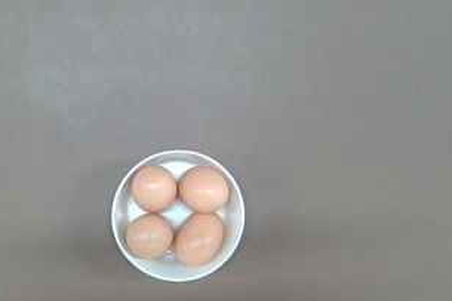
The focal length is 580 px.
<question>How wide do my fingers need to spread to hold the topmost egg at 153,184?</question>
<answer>0.041 m.</answer>
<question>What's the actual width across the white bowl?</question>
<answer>0.121 m.</answer>
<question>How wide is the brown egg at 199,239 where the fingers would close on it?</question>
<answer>0.043 m.</answer>
